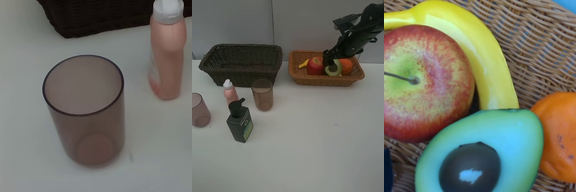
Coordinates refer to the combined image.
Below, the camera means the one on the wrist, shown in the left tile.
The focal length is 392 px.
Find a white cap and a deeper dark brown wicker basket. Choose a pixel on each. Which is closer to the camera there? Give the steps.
White cap: at (168, 8), depth: about 36.4 cm
Deeper dark brown wicker basket: at (118, 2), depth: about 48.0 cm
Comparison: 36.4 < 48.0
Closer to the camera: white cap
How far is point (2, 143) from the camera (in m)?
0.433
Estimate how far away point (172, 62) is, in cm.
40.2
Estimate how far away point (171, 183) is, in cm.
39.7
